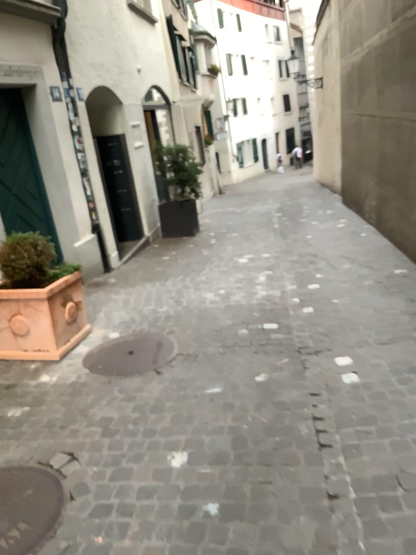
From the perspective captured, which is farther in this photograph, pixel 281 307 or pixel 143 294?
pixel 143 294

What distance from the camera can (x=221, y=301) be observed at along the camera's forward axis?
4.46 m

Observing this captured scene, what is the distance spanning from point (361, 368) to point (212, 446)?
1109mm

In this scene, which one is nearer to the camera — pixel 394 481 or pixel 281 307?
pixel 394 481

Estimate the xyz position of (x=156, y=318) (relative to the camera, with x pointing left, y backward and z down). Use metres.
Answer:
(0.47, -4.18, 0.38)

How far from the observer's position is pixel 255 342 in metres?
3.46

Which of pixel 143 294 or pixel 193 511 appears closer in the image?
pixel 193 511

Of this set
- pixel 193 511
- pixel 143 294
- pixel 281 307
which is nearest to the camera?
pixel 193 511

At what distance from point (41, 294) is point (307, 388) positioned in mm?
1993

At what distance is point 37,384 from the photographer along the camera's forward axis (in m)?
3.16

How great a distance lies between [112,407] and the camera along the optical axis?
2754 millimetres

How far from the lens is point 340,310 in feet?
12.6

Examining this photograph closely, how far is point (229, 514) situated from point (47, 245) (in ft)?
8.50

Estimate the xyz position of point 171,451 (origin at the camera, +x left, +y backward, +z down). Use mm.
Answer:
(185, -2299, 861)

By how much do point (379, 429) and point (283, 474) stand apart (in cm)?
56

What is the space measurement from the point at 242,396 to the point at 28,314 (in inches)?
69.4

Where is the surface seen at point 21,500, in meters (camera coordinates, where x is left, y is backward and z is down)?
(0.84, -2.10, 1.01)

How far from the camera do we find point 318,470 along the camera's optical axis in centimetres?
207

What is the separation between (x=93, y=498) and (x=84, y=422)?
63cm

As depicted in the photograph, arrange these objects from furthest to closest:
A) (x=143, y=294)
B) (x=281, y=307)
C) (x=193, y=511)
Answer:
(x=143, y=294)
(x=281, y=307)
(x=193, y=511)

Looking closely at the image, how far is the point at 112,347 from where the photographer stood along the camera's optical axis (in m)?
3.62

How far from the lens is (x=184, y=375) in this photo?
3.07m

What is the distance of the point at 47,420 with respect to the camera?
8.87 feet
